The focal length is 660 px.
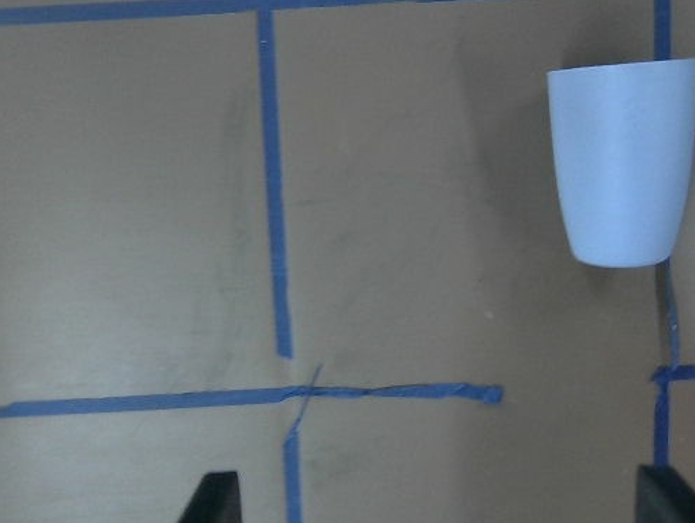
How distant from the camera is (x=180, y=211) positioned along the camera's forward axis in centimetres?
40.5

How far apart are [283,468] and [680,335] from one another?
0.872ft

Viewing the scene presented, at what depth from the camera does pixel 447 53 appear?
15.14 inches

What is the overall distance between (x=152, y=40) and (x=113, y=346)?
0.615 ft

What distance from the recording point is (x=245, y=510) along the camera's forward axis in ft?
1.419

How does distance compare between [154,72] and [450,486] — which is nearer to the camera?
[154,72]

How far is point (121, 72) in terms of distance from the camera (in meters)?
0.394

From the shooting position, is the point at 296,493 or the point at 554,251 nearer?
the point at 554,251

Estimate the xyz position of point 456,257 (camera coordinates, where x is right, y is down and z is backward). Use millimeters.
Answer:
(67, -3, -403)

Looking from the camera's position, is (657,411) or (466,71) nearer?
(466,71)

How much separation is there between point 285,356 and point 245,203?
9.8 centimetres

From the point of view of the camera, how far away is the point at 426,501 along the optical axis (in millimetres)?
427

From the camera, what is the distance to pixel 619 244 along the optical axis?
339 millimetres

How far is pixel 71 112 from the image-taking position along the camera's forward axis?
1.307 ft

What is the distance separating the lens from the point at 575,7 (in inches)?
14.87

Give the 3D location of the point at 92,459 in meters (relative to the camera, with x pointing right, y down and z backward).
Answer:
(-0.162, 0.126, -0.431)

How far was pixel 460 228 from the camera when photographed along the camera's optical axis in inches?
15.75

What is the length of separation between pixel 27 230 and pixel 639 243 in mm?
355

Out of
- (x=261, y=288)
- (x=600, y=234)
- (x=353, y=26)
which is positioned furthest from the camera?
(x=261, y=288)

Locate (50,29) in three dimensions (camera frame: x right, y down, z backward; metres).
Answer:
(-0.174, -0.136, -0.392)

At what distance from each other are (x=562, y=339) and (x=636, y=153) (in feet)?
0.442

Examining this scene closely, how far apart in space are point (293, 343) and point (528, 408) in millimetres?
155

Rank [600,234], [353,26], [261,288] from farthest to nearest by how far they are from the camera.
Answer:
[261,288] → [353,26] → [600,234]
